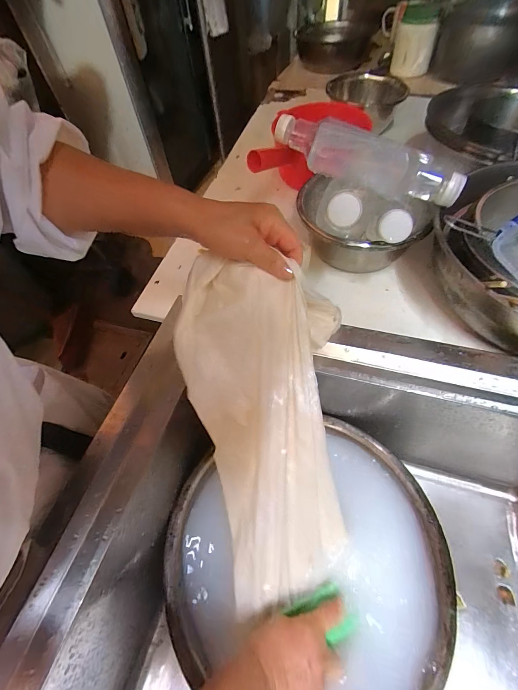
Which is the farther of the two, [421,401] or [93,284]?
[93,284]

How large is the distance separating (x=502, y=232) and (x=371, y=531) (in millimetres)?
403

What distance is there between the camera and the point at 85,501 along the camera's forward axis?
12.64 inches

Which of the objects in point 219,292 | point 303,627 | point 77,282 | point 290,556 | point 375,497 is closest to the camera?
point 219,292

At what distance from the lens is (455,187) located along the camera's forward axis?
399 millimetres

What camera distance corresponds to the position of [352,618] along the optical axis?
0.378m

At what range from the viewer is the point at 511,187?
441 mm

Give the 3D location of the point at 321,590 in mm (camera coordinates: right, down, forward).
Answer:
(76, 299, 401)

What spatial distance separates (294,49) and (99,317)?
1348 millimetres

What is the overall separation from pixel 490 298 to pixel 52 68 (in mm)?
1858

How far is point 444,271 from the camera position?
0.411 meters

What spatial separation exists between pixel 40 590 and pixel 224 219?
36.6cm

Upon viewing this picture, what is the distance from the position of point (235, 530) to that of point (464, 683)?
1.179ft

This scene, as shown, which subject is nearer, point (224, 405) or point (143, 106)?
point (224, 405)

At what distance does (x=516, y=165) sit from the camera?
471 millimetres

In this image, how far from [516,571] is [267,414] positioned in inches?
17.95

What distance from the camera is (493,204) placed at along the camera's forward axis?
0.448m

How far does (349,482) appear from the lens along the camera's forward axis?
456 millimetres

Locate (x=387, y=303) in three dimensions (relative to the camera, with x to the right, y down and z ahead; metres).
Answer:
(0.208, -0.070, 0.507)

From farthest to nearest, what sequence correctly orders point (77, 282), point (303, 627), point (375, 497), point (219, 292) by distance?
1. point (77, 282)
2. point (375, 497)
3. point (303, 627)
4. point (219, 292)

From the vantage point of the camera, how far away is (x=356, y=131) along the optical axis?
44.3 cm

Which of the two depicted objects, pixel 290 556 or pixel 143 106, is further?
pixel 143 106

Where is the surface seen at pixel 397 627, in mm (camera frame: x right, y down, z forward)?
(153, 312, 368)
